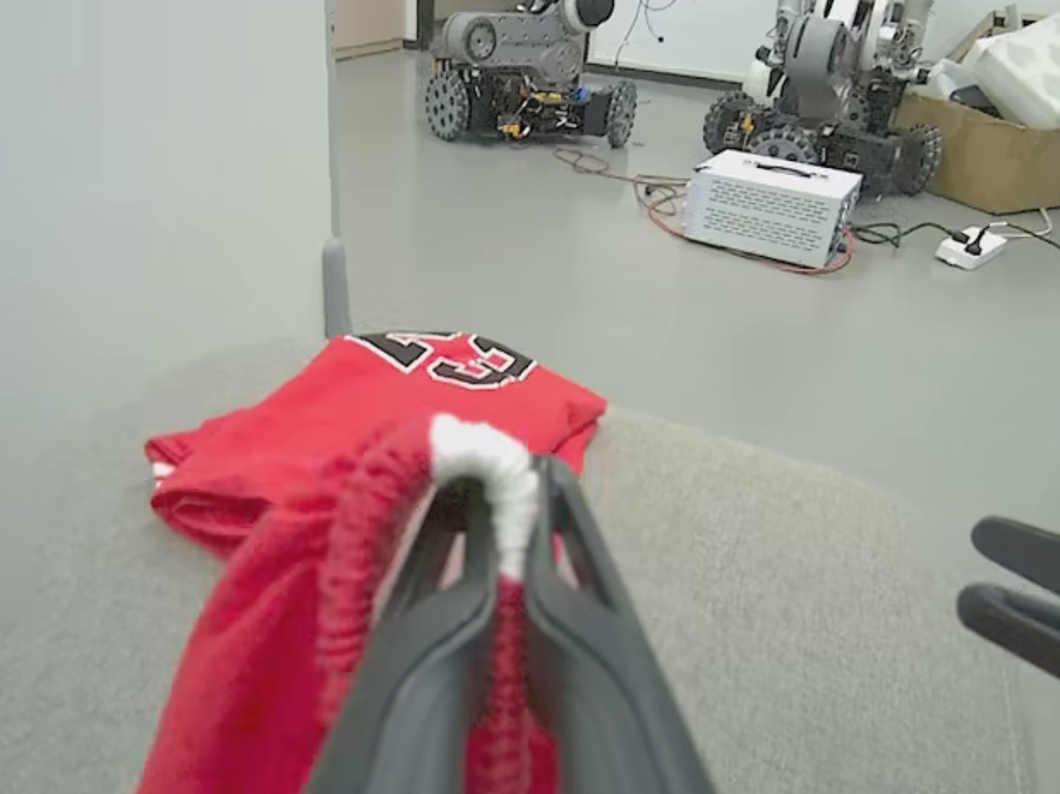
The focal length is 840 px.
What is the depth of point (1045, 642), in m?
0.157
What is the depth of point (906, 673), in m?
0.360
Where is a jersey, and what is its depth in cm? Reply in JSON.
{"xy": [385, 378], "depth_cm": 45.5}
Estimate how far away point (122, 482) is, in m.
0.421
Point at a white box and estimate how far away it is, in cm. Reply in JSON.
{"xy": [767, 203], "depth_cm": 172.0}
